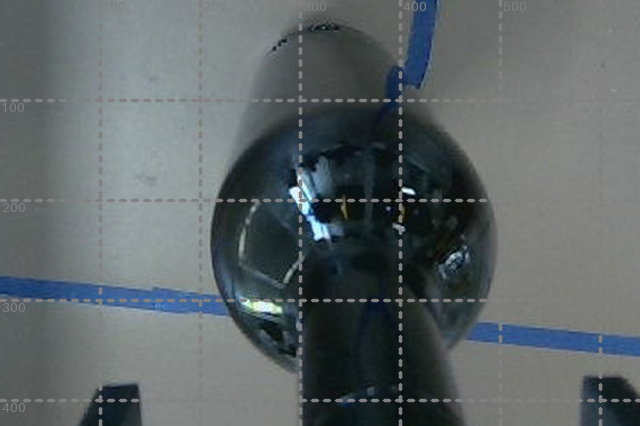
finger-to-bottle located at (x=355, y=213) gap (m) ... 0.04
